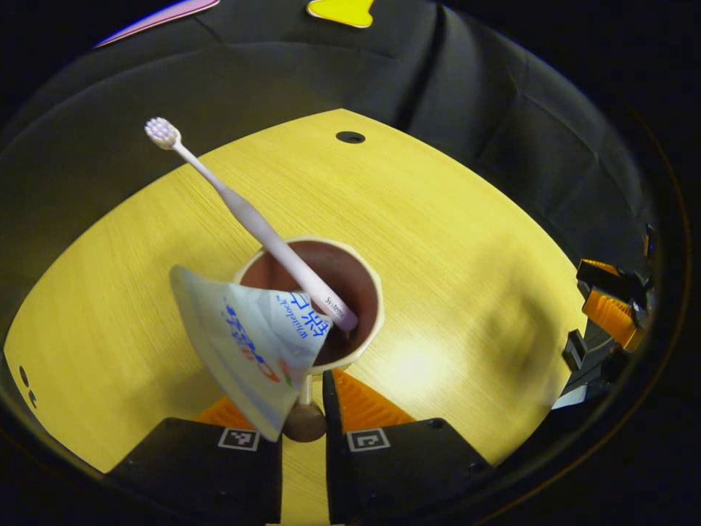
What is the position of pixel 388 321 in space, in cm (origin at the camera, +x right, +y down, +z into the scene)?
(4.3, 7.0, 24.3)

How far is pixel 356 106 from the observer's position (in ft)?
1.447

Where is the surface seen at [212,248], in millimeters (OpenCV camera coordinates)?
(-149, -19, 222)

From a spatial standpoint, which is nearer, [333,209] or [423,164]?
[333,209]

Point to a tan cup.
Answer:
(355,262)

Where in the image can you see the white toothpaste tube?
(248,350)

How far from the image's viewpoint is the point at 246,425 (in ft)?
0.201

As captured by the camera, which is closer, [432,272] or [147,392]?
[147,392]

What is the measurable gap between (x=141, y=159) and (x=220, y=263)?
0.803ft

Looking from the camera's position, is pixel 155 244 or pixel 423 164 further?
pixel 423 164

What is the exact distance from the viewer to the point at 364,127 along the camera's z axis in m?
0.417

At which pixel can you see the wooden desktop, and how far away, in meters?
[131, 292], 0.172 meters

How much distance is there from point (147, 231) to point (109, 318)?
13.8cm

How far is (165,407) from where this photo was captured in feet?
0.422

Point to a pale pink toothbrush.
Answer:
(248,219)

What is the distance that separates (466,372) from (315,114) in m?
0.589

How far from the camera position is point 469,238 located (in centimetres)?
31.5

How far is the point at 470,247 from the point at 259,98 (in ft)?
1.419

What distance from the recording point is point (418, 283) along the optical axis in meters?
0.274

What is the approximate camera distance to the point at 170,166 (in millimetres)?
267

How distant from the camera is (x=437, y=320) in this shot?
10.01 inches
